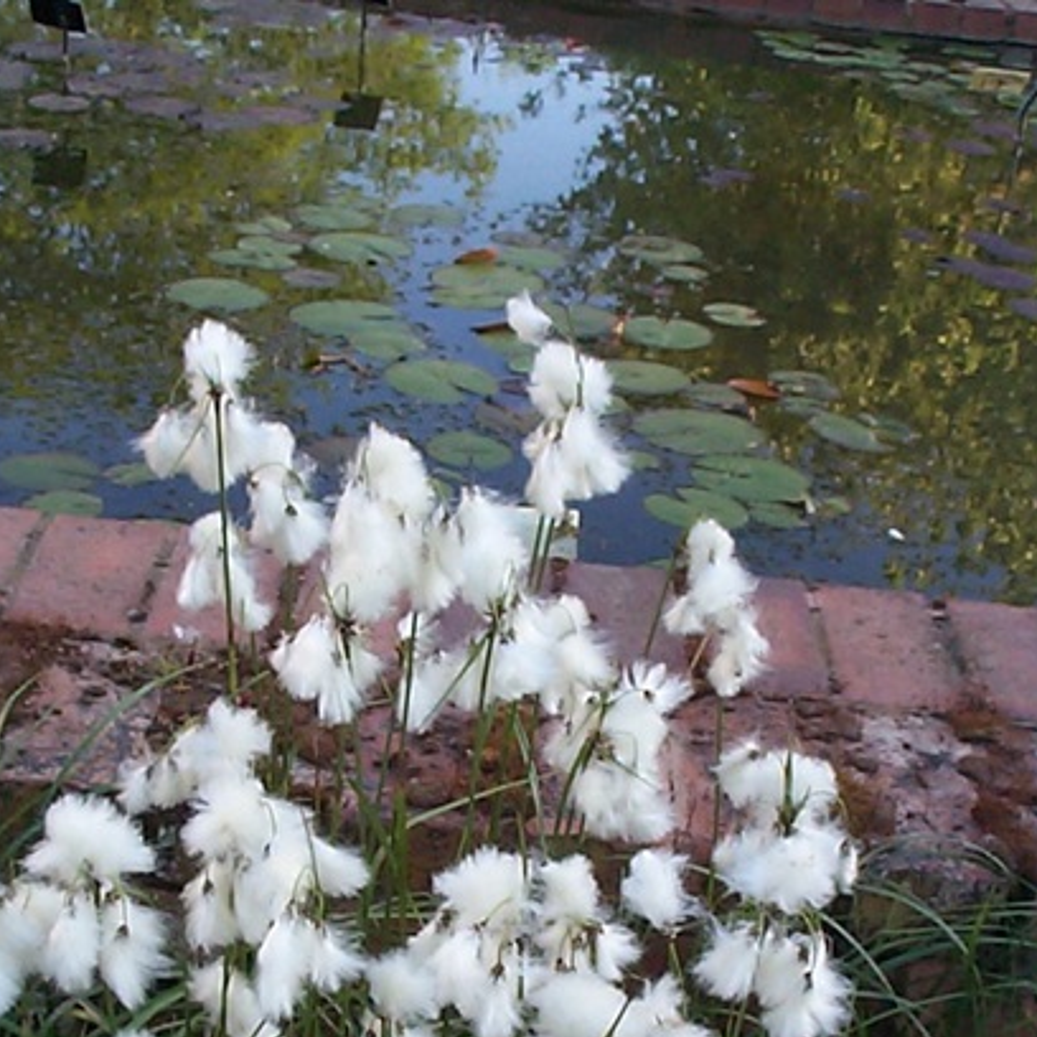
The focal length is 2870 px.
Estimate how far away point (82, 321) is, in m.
3.377
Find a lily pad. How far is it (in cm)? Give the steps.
Position in the image: (697, 430)
Edges: (634, 423), (763, 440)
Size in the image = √((763 - 634)² + (440 - 423)²) = 130 px
True size ≈ 15.0 cm
Distance = focal length · true size / size in the image = 2870 · 15.0 / 130 = 331.2 cm
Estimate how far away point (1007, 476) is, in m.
3.348
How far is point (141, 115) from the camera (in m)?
4.124
